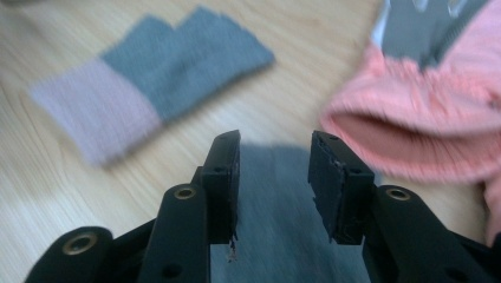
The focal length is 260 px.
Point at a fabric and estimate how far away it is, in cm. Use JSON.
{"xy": [122, 94], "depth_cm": 17.3}
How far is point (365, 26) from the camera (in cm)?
23.8
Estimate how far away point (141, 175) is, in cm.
16.6
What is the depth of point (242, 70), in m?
0.194
